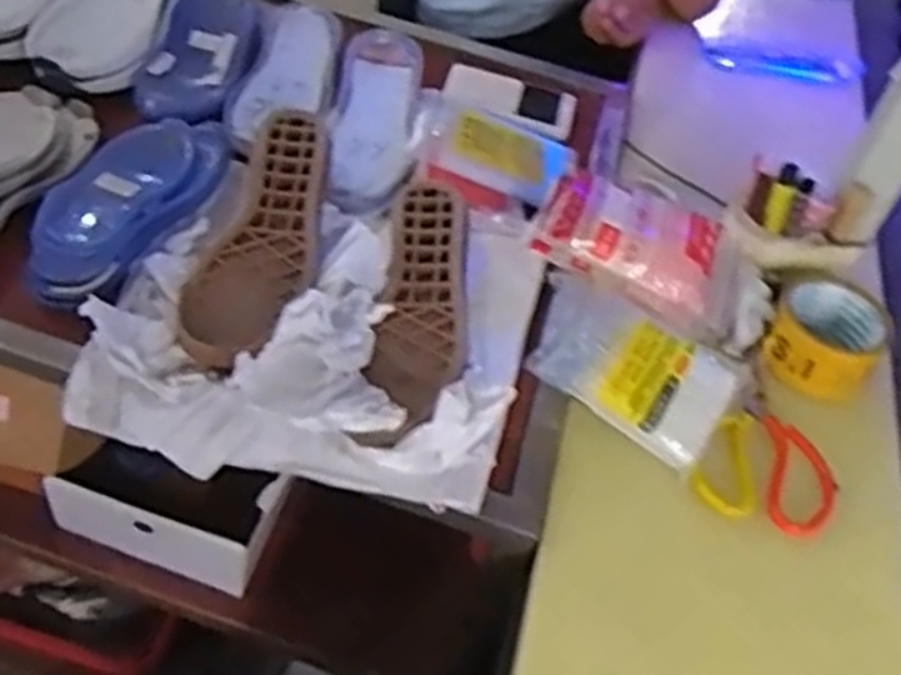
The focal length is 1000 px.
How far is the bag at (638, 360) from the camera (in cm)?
81.5
